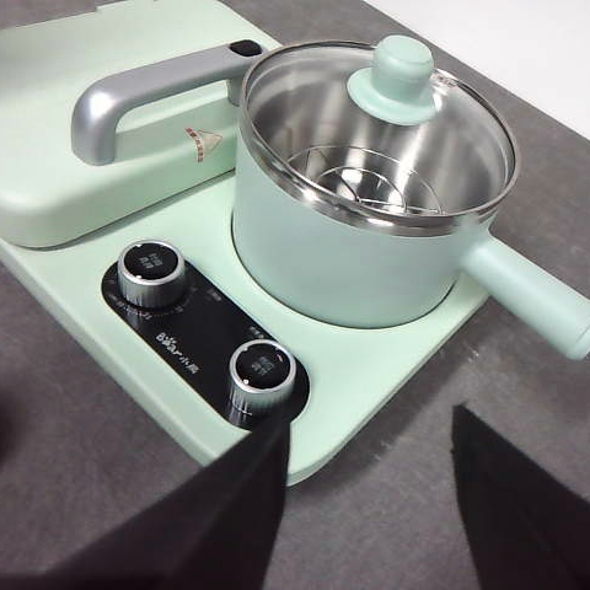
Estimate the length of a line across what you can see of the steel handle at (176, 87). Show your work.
True size ≈ 13.0 cm
Opposite edges: (72, 136), (262, 48)
Apparent size = √((262 − 72)² + (136 − 48)²) = 209 px
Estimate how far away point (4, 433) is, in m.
0.293
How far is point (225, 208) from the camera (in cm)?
35.9
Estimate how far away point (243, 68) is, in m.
0.346
